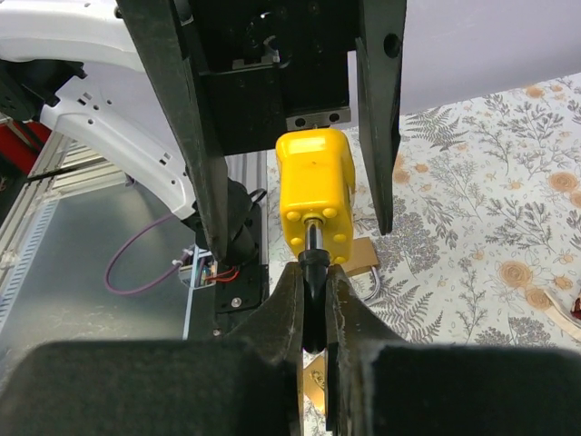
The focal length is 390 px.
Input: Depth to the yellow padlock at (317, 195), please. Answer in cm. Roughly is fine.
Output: 13 cm or so.
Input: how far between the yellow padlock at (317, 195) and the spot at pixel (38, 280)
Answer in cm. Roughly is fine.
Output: About 76 cm, straight-line.
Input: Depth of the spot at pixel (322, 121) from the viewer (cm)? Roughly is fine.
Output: Maybe 22 cm.
